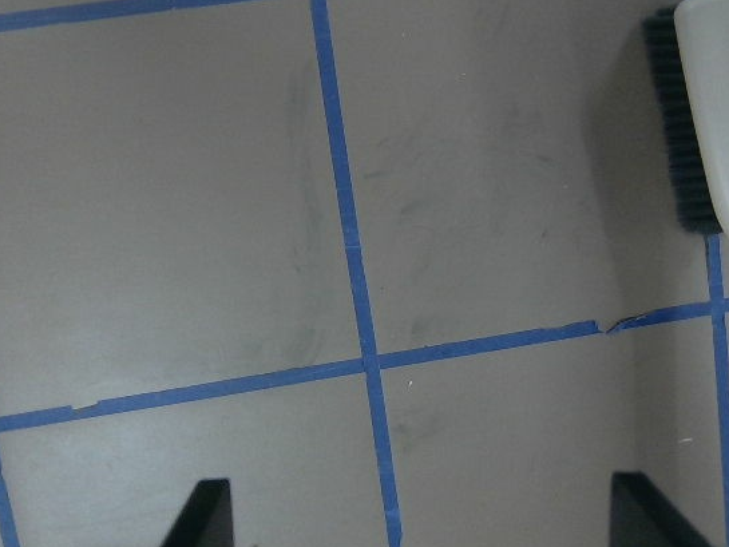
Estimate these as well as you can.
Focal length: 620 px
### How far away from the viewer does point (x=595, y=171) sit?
That's 397 millimeters.

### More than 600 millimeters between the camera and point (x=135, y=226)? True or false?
false

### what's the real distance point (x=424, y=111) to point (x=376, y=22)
~61 millimeters

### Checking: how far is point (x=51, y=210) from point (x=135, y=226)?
My estimate is 50 millimeters.

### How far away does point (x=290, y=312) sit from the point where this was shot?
Approximately 394 millimeters.

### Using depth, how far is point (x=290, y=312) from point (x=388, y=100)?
I'd say 145 millimeters.

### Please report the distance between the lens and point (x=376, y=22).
It's 375 millimeters away.

